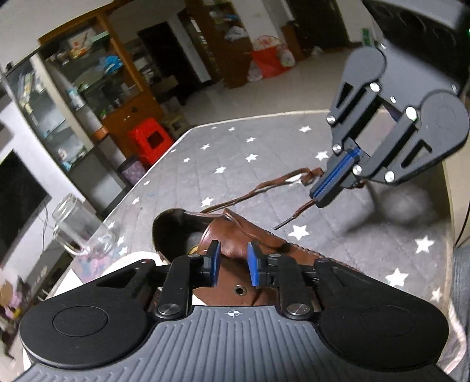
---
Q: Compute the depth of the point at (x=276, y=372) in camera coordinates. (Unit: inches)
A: 1.5
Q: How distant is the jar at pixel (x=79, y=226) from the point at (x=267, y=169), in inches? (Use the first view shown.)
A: 13.8
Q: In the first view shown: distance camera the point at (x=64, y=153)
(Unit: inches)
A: 55.6
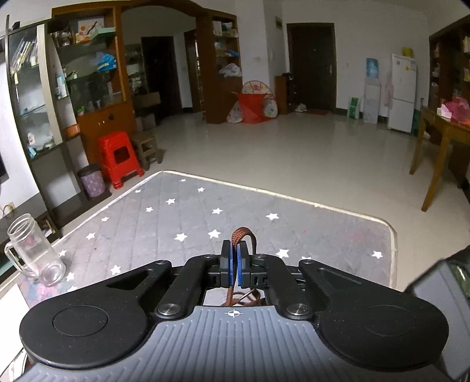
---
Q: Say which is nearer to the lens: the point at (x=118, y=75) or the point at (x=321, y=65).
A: point at (x=118, y=75)
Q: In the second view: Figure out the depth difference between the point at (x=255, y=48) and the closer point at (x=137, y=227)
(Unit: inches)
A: 102.9
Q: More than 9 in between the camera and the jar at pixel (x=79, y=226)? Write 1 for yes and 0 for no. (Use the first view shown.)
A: 1
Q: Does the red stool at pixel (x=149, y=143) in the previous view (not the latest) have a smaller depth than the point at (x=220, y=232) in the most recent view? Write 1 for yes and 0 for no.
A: 0
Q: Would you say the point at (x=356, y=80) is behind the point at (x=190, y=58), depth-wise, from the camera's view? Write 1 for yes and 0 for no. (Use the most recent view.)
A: 0
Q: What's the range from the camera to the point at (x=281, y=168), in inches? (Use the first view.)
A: 12.1
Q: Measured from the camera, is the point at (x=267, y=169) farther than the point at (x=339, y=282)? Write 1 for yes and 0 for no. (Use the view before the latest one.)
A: 1
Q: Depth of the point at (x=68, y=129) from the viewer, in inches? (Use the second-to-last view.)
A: 56.0
